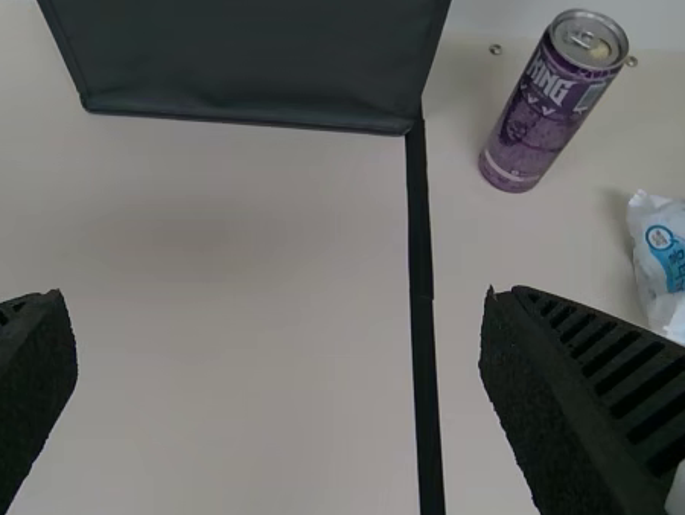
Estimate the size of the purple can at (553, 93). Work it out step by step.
True span ≈ 15.4 cm
Edges: (493, 185), (605, 17)
Span in pixels = √((605 - 493)² + (185 - 17)²) = 202 px
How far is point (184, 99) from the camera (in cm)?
51.6
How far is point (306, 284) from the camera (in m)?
0.474
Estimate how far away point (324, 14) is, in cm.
42.9
